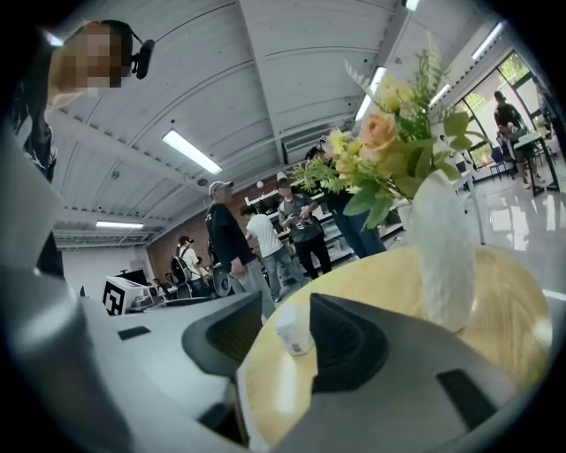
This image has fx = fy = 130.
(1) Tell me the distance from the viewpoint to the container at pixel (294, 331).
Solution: 0.19m
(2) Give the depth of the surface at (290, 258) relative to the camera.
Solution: 2.22m
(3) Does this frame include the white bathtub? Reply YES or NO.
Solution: NO
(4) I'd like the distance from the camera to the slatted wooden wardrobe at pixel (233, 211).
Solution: This image doesn't seem to have a slatted wooden wardrobe in it.
